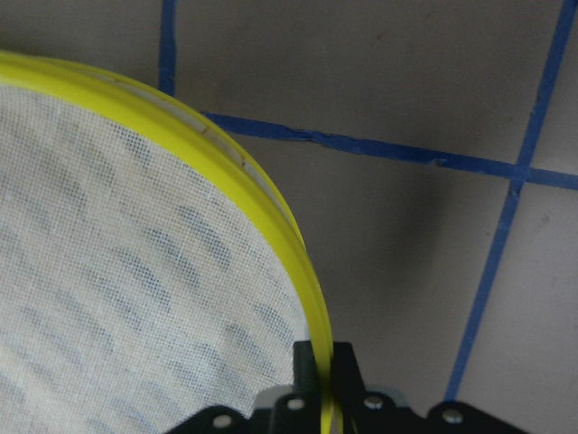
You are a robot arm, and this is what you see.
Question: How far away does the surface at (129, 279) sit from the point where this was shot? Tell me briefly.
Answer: 157 millimetres from the camera.

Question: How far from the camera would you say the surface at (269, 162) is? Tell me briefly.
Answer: Roughly 271 millimetres.

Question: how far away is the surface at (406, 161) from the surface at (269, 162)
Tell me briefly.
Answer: Looks like 90 millimetres.

